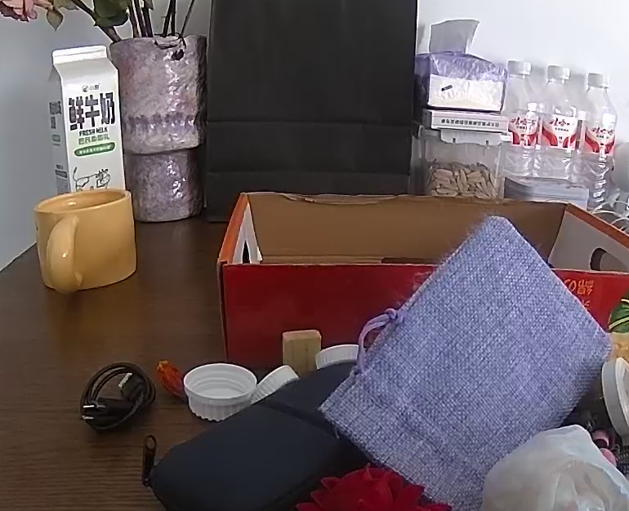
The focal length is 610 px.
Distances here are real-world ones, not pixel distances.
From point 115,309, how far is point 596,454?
15.44 inches

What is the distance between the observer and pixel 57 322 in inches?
18.31

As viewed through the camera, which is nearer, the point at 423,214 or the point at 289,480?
the point at 289,480

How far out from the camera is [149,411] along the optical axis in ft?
1.10

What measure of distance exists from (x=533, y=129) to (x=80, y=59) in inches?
23.56

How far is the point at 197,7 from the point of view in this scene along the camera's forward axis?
770 millimetres

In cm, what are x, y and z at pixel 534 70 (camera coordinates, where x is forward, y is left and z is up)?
(81.3, -30.6, 27.7)

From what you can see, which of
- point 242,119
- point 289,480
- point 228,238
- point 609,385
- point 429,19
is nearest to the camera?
point 289,480

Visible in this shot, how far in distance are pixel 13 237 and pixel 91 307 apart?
0.49 m

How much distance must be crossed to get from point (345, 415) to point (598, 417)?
0.414 feet

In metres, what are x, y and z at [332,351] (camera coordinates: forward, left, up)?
(0.344, -0.010, -0.054)

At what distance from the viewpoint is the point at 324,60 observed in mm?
725

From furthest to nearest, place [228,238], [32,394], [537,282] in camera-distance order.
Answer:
1. [228,238]
2. [32,394]
3. [537,282]

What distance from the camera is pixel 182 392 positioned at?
34.1cm

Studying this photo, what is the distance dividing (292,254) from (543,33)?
0.53 meters

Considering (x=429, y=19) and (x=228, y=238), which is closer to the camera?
(x=228, y=238)

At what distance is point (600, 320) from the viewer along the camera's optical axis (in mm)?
379

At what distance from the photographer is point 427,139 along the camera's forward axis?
2.444 ft

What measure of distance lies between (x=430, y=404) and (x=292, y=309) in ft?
0.44

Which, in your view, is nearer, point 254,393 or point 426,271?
point 254,393

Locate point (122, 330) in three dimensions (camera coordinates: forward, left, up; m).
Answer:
(0.447, 0.146, -0.053)

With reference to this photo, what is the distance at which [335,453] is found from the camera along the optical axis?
0.25 m

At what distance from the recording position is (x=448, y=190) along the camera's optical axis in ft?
2.49
